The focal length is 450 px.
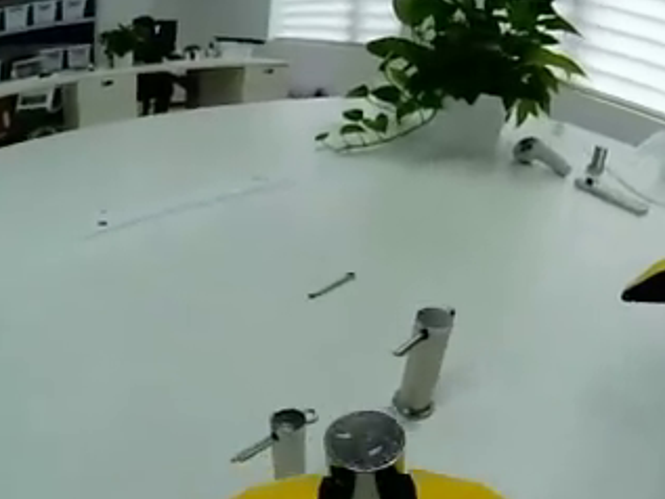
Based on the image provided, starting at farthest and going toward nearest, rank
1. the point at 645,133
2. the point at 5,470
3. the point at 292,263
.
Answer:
the point at 645,133, the point at 292,263, the point at 5,470

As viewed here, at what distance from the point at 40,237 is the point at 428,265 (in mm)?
402

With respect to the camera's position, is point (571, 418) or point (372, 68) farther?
point (372, 68)

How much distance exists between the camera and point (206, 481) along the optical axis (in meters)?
0.190

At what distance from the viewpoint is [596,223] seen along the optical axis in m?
0.578

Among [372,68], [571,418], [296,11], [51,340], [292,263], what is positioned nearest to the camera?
[571,418]

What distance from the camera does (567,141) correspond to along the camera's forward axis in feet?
3.958

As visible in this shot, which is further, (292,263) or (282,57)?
(282,57)

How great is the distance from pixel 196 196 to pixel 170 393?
0.325 meters

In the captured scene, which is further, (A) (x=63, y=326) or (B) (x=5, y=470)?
(A) (x=63, y=326)

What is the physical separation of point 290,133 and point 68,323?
646 mm

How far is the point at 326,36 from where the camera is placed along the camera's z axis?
334.9 cm

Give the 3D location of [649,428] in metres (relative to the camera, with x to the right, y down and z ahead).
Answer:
(0.214, 0.119, 0.227)

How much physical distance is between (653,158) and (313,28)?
3.057m

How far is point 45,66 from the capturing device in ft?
12.008

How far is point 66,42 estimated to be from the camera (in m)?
3.735

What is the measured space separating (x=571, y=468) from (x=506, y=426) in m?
0.049

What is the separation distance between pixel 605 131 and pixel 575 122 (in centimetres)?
17.1

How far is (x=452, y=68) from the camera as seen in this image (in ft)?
2.367

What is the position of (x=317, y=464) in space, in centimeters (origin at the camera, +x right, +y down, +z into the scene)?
(-0.8, 10.8, 20.6)

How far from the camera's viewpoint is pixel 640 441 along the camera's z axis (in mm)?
218

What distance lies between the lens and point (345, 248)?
424mm

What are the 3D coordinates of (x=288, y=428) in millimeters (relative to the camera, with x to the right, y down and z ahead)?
(-17, 65, 152)
